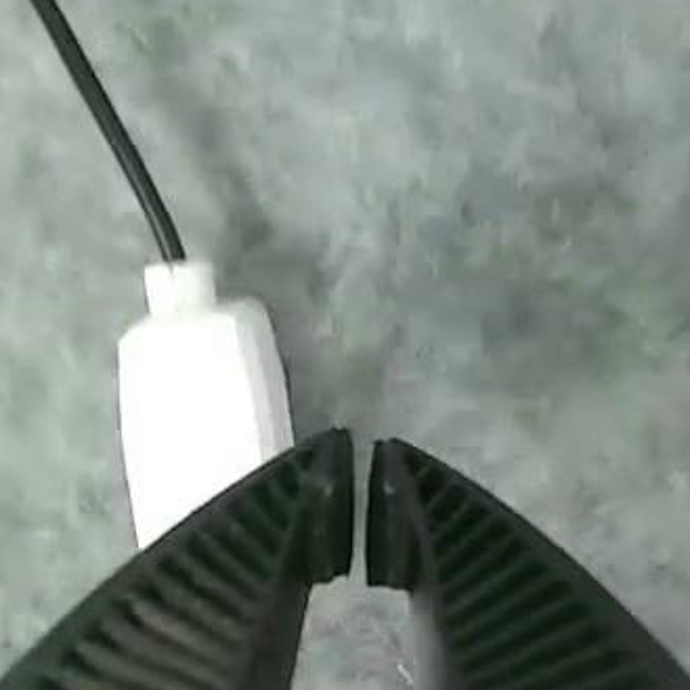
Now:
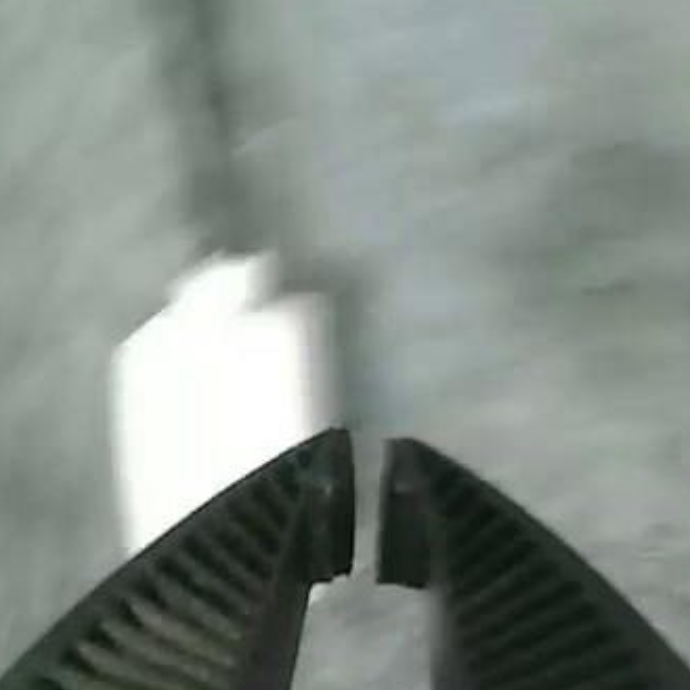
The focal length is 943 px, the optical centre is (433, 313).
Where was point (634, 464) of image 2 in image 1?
hidden
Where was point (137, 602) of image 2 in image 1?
on the gripper
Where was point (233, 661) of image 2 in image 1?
on the gripper
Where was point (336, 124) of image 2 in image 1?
out of view
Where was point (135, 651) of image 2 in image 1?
on the gripper
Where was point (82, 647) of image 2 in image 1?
on the gripper
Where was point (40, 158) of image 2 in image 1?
out of view
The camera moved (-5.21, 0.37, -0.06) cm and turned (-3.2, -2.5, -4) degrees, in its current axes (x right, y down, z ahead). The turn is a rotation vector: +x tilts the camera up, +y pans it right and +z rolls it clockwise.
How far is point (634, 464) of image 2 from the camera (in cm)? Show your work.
Same point in image 1: hidden, so can't triangulate
Depth ≈ 16.8 cm
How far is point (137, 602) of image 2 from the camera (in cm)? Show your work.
Same point in image 1: it moves with the camera, so can't triangulate
Depth ≈ 9.3 cm
